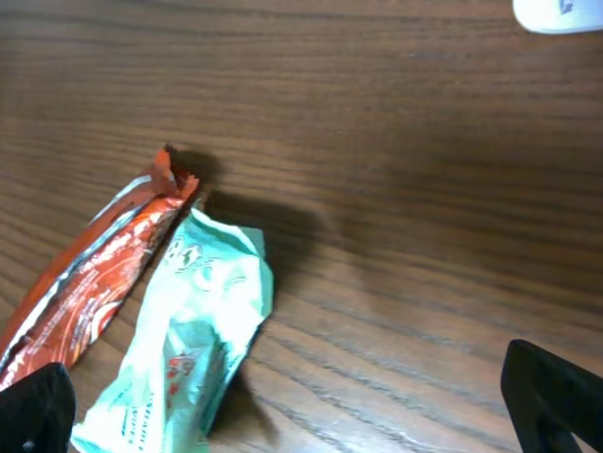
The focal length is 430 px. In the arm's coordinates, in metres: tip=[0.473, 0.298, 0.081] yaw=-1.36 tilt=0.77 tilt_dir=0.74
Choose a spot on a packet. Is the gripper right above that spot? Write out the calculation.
Packet: pixel (71, 303)
Going straight down, the gripper lands at: (368, 364)
Gap right in the image ~ -0.138 m
Gap up in the image ~ 0.023 m
Image right, in the arm's axes = (cos(yaw), sin(yaw)) = (cos(-1.36), sin(-1.36)) = (0.209, -0.978)
Image up, in the arm's axes = (-sin(yaw), cos(yaw)) = (0.978, 0.209)
Move = gap right * image right + gap up * image up = -0.138 * (0.209, -0.978) + 0.023 * (0.978, 0.209) = (-0.006, 0.140) m
Target = tip + move = (0.473, 0.298) + (-0.006, 0.140) = (0.467, 0.438) m
Length of the move = sqrt((-0.006)**2 + 0.140**2) = 0.140 m
Lined up (within 0.02 m)? 0.140 >= 0.02, so no
